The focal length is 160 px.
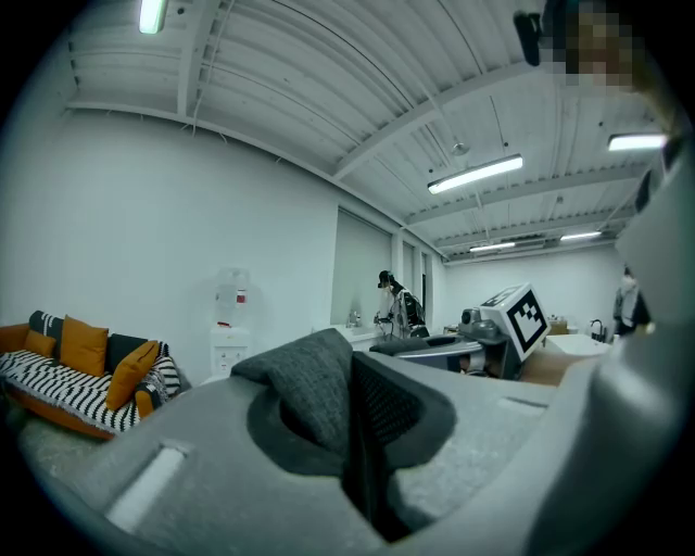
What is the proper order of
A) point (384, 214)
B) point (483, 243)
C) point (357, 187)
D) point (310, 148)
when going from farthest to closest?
1. point (483, 243)
2. point (384, 214)
3. point (357, 187)
4. point (310, 148)

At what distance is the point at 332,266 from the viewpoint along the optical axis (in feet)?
6.979

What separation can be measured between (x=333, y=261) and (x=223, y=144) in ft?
6.362

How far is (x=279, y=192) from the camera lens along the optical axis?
5.603 ft

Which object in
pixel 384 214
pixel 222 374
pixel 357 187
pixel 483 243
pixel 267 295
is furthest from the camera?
pixel 483 243

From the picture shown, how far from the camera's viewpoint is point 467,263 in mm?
4515

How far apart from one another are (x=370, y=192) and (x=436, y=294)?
11.068 feet

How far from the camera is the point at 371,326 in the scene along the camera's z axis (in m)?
2.437

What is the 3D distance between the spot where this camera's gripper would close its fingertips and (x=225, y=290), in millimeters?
1343

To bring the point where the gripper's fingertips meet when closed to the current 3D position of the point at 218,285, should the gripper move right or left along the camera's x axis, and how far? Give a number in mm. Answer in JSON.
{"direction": "left", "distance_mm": 1003}

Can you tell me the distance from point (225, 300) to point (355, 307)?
180.7 centimetres

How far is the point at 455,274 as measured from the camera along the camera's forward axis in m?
4.717

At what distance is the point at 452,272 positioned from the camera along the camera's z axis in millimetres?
4805

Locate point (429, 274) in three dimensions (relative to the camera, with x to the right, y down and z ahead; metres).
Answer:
(2.268, -0.012, 4.290)

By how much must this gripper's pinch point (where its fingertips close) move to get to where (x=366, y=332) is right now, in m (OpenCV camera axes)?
(0.203, 0.607, 1.681)

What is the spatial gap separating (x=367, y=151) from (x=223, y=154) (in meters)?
1.585

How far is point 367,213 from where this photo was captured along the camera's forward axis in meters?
2.725

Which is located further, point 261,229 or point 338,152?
point 338,152

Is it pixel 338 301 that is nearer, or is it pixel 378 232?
pixel 338 301

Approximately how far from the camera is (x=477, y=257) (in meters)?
4.270

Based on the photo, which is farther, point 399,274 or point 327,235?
point 399,274

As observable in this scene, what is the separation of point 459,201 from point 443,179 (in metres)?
1.187

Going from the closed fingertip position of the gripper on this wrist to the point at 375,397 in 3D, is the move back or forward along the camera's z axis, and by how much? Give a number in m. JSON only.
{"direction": "back", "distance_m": 0.032}

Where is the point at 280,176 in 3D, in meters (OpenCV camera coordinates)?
(-0.805, -1.180, 1.719)

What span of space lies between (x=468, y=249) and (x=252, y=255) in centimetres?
554.5

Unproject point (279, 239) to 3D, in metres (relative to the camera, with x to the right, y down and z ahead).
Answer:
(-0.736, -0.381, 1.677)

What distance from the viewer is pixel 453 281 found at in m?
4.715
